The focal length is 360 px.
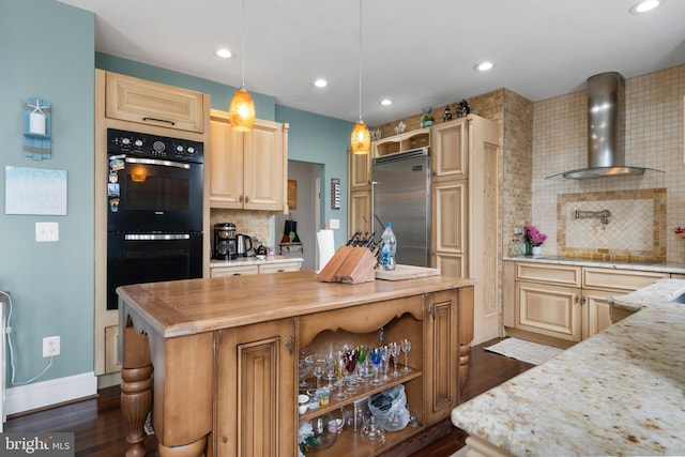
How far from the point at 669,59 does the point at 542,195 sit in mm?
1602

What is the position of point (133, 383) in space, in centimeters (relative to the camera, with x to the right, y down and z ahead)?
(-95, 70, 162)

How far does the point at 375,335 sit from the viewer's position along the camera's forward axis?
2.10m

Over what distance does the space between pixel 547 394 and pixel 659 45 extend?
3.65 meters

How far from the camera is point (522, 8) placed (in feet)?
8.01

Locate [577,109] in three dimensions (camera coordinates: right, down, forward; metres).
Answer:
(2.55, -1.29, 3.87)

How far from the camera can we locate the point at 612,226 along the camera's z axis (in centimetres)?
365

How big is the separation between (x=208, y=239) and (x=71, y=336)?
1149 mm

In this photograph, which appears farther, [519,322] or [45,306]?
[519,322]

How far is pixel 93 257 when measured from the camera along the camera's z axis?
254 centimetres

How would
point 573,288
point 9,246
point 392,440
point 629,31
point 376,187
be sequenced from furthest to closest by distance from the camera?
1. point 376,187
2. point 573,288
3. point 629,31
4. point 9,246
5. point 392,440

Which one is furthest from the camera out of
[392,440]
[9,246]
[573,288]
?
[573,288]

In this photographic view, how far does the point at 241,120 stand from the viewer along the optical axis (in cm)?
208

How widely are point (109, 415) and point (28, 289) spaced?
97 cm

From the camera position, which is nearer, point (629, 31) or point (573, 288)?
point (629, 31)

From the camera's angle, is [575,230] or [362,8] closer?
[362,8]

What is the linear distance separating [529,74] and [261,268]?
320 centimetres

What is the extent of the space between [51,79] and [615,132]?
472 cm

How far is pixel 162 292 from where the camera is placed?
1.62 m

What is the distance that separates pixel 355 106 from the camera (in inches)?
177

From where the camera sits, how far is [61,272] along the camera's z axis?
7.94 ft

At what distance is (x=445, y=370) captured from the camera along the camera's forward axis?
1.99m

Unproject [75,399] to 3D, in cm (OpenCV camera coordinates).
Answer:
(-182, 117, 244)
